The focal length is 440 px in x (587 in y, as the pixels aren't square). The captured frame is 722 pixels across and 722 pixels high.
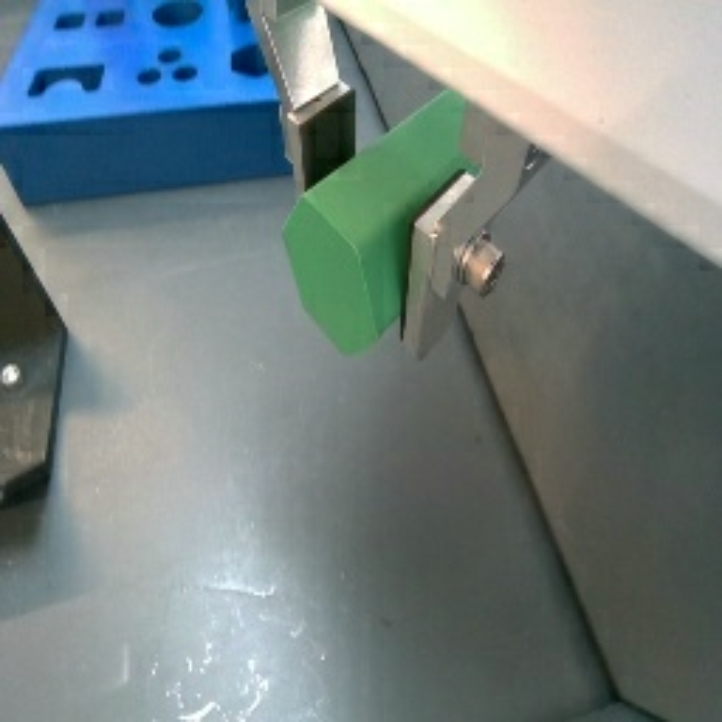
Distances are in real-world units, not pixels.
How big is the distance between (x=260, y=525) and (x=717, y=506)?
199mm

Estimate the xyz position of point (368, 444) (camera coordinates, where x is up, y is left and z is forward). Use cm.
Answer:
(-3.5, -0.8, 24.7)

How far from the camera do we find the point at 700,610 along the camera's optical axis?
0.170 metres

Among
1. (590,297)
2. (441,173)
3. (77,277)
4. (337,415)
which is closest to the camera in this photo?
(441,173)

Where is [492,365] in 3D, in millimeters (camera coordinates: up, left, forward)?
(-2, -82, 259)

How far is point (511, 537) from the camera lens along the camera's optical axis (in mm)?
224

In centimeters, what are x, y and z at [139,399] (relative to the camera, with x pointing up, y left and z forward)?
(-1.7, 12.6, 25.8)

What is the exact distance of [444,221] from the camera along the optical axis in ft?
0.346

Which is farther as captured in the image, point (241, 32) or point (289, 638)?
point (241, 32)

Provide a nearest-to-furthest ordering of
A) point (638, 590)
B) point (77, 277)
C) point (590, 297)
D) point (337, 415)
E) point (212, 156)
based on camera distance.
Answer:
point (638, 590), point (590, 297), point (337, 415), point (77, 277), point (212, 156)

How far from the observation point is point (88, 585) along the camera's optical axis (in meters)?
0.210

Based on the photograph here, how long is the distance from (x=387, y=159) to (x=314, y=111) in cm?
2.4

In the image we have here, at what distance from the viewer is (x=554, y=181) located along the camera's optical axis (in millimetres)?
250

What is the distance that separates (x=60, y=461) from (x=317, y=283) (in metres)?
0.193

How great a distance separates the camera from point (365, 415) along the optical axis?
0.836ft

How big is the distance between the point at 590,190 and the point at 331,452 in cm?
17.5

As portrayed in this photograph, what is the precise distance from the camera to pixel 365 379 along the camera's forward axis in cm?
26.7

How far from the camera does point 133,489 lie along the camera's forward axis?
23.2 cm

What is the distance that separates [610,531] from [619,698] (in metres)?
0.052

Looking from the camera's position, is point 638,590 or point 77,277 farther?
point 77,277

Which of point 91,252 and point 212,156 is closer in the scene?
point 91,252

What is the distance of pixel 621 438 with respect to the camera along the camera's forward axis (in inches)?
7.90

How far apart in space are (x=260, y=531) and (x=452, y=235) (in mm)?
163
